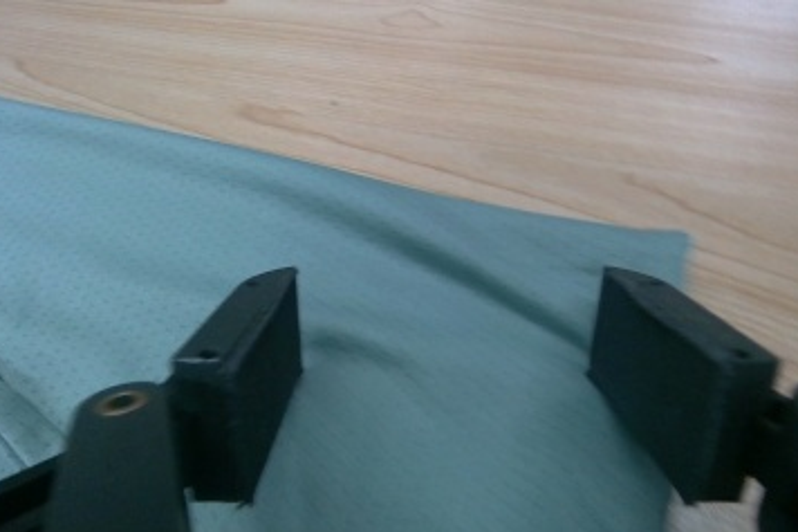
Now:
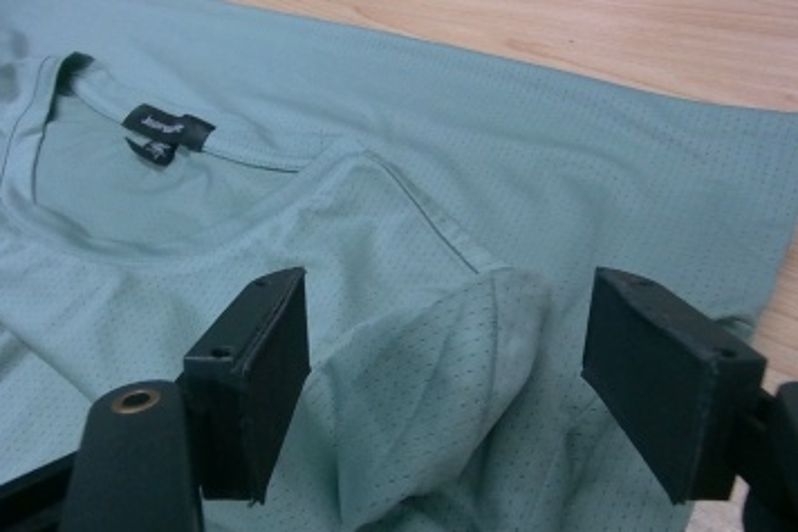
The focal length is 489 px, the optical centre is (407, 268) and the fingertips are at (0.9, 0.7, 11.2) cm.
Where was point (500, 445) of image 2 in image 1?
out of view
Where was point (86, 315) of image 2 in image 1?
out of view
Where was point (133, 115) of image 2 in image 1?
out of view
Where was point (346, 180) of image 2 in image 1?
out of view
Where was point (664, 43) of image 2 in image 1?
[462, 100]
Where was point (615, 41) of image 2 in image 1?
[395, 99]
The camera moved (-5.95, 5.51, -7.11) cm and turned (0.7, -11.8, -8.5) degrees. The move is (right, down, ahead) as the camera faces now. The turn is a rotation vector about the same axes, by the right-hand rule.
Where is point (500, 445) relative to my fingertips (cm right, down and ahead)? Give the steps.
Match in image 1: out of view, so can't triangulate
Estimated depth ≈ 11.0 cm
Right of the camera = (x - centre x) · depth / focal length = (500 - 407) · 11.0 / 489 = 2.1 cm
Down from the camera = (y - centre y) · depth / focal length = (445 - 268) · 11.0 / 489 = 4.0 cm
Offset = (right, down, depth) - fingertips = (2.1, 4.0, 11.0) - (0.9, 0.7, 11.2) = (1.2, 3.3, -0.2) cm
Would the fingertips close on that exact spot? no
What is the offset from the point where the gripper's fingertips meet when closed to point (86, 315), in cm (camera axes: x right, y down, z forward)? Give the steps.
Match in image 1: out of view, so can't triangulate
Estimated depth ≈ 17.5 cm
Right of the camera = (x - centre x) · depth / focal length = (86 - 407) · 17.5 / 489 = -11.5 cm
Down from the camera = (y - centre y) · depth / focal length = (315 - 268) · 17.5 / 489 = 1.7 cm
Offset = (right, down, depth) - fingertips = (-11.5, 1.7, 17.5) - (0.9, 0.7, 11.2) = (-12.4, 1.0, 6.3) cm
Would the fingertips close on that exact spot? no
